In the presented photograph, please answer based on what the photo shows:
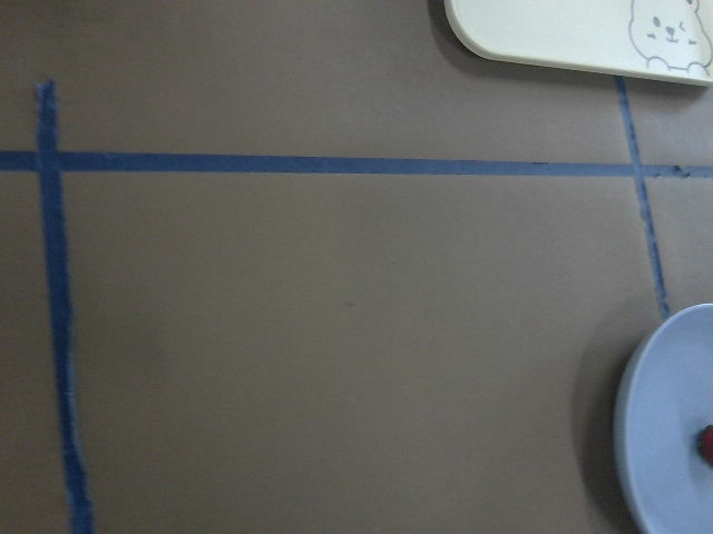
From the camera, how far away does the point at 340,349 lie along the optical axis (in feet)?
0.96

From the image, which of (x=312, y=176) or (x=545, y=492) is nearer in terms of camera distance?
(x=312, y=176)

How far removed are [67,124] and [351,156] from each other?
15.0 centimetres

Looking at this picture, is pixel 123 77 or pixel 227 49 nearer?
pixel 123 77

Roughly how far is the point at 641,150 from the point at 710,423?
0.21 meters

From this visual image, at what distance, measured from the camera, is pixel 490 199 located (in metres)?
0.34

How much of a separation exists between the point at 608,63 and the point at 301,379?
0.34 meters

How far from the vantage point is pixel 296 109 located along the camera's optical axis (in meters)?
0.30

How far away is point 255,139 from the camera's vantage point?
0.951 feet

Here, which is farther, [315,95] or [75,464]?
[315,95]

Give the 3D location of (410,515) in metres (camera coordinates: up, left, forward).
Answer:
(-0.139, -0.030, 0.292)

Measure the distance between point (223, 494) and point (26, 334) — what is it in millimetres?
120

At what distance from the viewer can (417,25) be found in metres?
0.34

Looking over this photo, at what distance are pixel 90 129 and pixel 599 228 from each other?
336mm

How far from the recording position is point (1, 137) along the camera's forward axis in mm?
243

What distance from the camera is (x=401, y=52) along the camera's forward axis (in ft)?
1.10

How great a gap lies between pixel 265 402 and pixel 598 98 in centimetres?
33.3

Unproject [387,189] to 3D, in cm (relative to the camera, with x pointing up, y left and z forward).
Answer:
(4.9, -1.8, 31.7)

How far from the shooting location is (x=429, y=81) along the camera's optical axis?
340 millimetres

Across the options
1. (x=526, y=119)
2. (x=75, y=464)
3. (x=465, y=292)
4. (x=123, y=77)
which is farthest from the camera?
(x=526, y=119)

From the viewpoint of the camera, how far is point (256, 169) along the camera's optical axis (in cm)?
28.8

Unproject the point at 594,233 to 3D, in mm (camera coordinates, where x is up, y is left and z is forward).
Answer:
(27, -172, 376)

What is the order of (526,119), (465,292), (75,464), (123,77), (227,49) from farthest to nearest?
(526,119)
(465,292)
(227,49)
(123,77)
(75,464)
